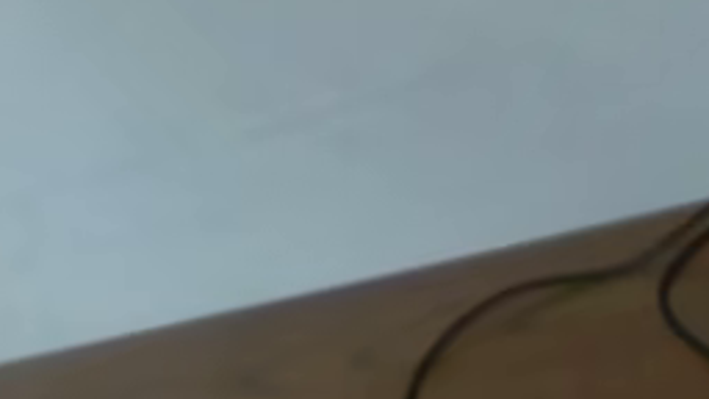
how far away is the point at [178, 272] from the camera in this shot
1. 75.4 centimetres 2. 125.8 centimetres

1

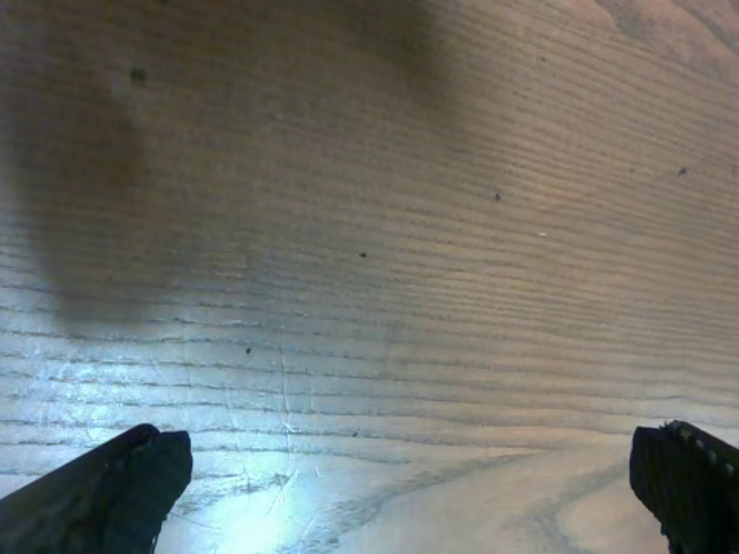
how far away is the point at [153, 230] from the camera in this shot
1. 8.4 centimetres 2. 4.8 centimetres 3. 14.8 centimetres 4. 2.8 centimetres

3

